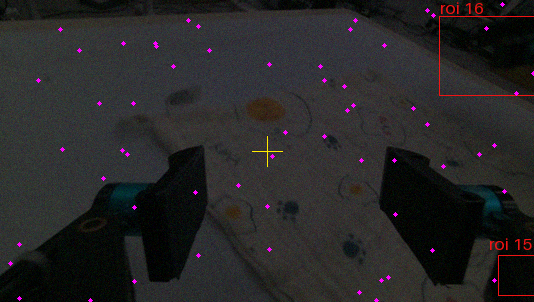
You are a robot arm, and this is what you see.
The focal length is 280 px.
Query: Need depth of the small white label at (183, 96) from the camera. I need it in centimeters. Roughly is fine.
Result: 24
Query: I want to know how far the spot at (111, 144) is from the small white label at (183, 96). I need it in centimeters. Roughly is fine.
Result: 8
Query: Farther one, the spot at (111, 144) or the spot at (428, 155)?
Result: spot at (428, 155)
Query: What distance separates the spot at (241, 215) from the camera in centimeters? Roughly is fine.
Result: 17
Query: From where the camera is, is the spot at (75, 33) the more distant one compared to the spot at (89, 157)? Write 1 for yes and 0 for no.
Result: 1
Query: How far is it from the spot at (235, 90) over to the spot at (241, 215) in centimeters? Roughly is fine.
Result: 14
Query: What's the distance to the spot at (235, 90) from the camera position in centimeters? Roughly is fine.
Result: 27
